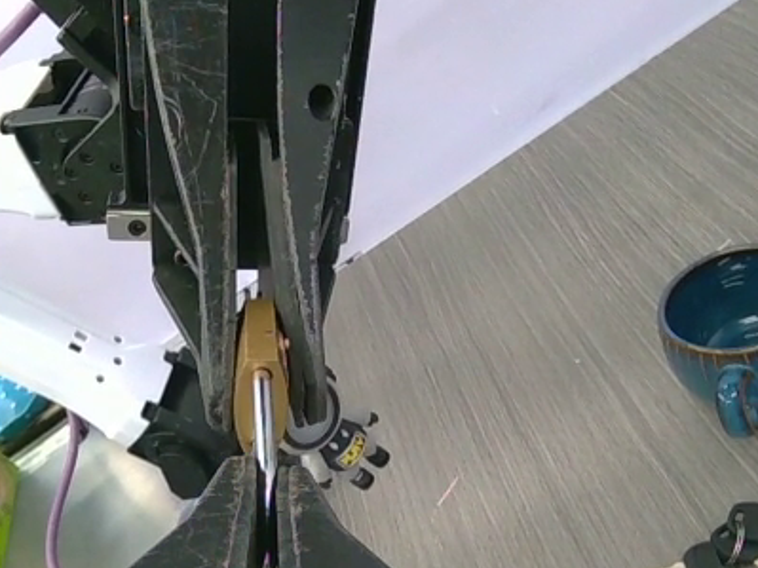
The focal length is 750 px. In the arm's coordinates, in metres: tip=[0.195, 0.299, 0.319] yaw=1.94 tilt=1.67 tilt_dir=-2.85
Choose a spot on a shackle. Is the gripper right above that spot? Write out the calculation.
Shackle: at (265, 434)
Spot straight below the gripper: below the image
Gap right in the image ≈ 0.000 m
Gap up in the image ≈ 0.012 m
Image right, in the arm's axes = (cos(yaw), sin(yaw)) = (cos(1.94), sin(1.94)) = (-0.361, 0.933)
Image up, in the arm's axes = (-sin(yaw), cos(yaw)) = (-0.933, -0.361)
Move = gap right × image right + gap up × image up = 0.000 × (-0.361, 0.933) + 0.012 × (-0.933, -0.361) = (-0.011, -0.004) m
Target = tip + move = (0.195, 0.299) + (-0.011, -0.004) = (0.184, 0.295) m
Length of the move = √((-0.011)² + (-0.004)²) = 0.012 m
Lined up (within 0.02 m)? 0.012 < 0.02, so yes
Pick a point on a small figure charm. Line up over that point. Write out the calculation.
Small figure charm: at (348, 453)
Spot straight below the gripper: below the image
Gap right in the image ≈ -0.010 m
Gap up in the image ≈ 0.055 m
Image right, in the arm's axes = (cos(yaw), sin(yaw)) = (cos(1.94), sin(1.94)) = (-0.361, 0.933)
Image up, in the arm's axes = (-sin(yaw), cos(yaw)) = (-0.933, -0.361)
Move = gap right × image right + gap up × image up = -0.010 × (-0.361, 0.933) + 0.055 × (-0.933, -0.361) = (-0.048, -0.029) m
Target = tip + move = (0.195, 0.299) + (-0.048, -0.029) = (0.147, 0.270) m
Length of the move = √((-0.048)² + (-0.029)²) = 0.056 m
Lined up already (within 0.02 m)? 0.056 ≥ 0.02, so no
